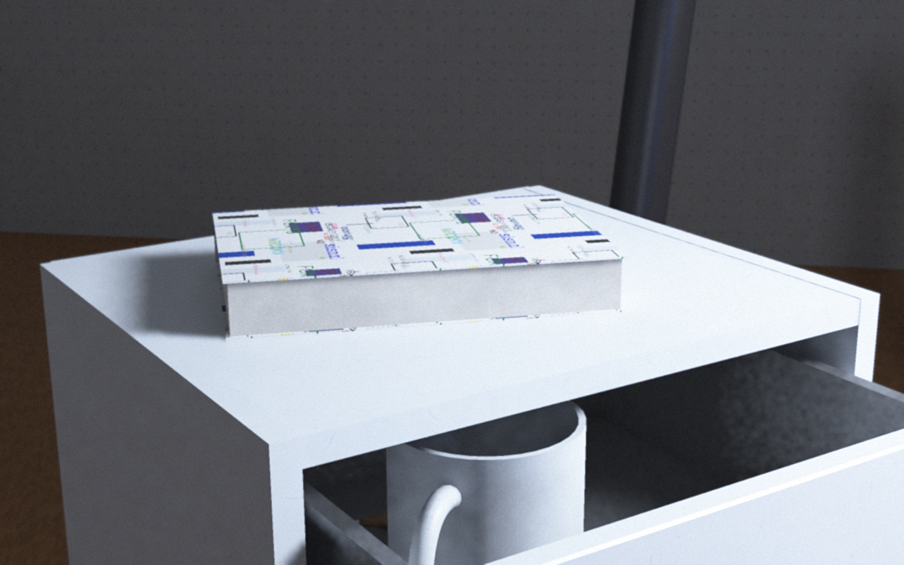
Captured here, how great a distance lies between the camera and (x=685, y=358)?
0.60 m

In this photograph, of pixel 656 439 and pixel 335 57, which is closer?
pixel 656 439

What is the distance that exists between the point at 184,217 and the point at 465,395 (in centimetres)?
441.3

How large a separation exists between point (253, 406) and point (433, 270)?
121 mm

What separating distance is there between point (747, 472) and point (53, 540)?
7.370ft

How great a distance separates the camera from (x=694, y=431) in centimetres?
74.8

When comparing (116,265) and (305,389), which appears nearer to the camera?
(305,389)

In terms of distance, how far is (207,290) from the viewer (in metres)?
0.67

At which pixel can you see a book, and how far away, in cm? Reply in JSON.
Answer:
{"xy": [410, 265], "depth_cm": 61.8}

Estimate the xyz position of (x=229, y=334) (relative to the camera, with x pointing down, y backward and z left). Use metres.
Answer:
(0.023, -0.609, 0.098)

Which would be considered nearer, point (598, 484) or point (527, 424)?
point (527, 424)

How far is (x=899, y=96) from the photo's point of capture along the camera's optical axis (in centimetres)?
430.6

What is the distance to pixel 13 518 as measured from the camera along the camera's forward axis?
2.81m

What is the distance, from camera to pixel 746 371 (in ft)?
2.32

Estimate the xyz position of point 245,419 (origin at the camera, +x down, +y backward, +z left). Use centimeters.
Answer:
(5.2, -51.7, 7.8)

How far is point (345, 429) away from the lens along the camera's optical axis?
513 millimetres

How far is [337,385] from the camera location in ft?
1.81

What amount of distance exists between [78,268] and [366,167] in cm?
398.2
